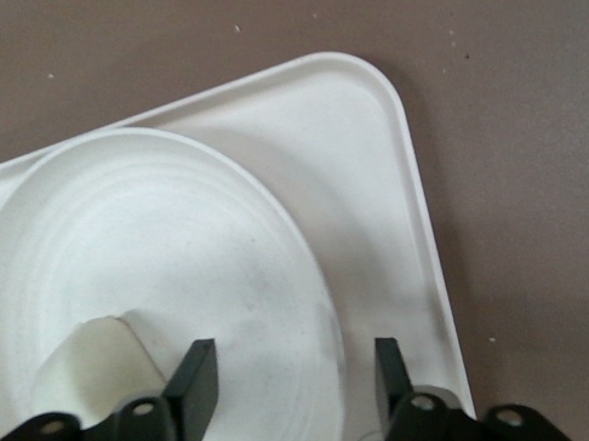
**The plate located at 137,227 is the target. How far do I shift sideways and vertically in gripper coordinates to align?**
left 0.081 metres, up 0.033 metres

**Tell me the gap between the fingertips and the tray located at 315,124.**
0.096 metres

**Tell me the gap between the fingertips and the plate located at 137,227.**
0.113 metres

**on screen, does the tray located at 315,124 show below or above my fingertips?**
above

